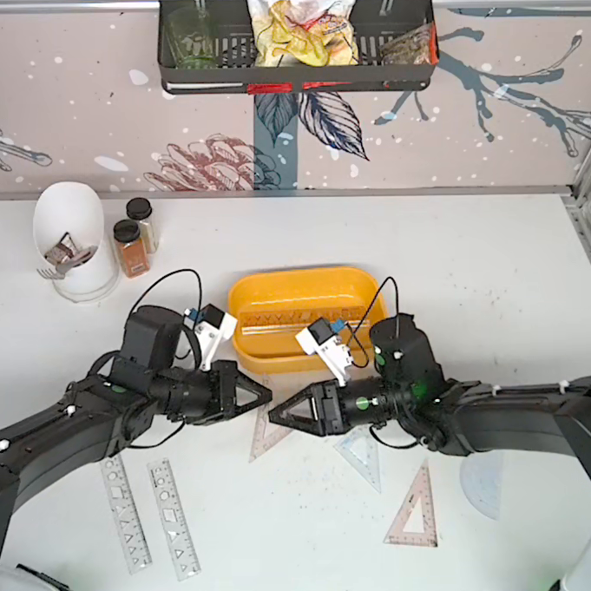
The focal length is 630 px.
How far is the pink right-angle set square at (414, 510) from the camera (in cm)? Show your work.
Edges: (410, 546), (418, 473)
True size ≈ 9.4 cm
Apparent size = √((418 - 410)² + (546 - 473)²) = 73 px
Distance from the camera = focal length · true size / apparent size = 630 · 9.4 / 73 = 81.1 cm
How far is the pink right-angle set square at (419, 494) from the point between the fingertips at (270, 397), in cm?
24.8
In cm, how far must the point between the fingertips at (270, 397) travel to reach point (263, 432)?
4.6
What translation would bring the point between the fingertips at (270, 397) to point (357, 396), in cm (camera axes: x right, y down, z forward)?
10.7, -1.4, -5.1
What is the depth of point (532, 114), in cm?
117.4
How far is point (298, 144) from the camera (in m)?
1.209
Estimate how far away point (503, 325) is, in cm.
105.0
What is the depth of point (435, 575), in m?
0.816
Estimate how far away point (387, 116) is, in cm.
117.7
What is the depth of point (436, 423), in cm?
69.9
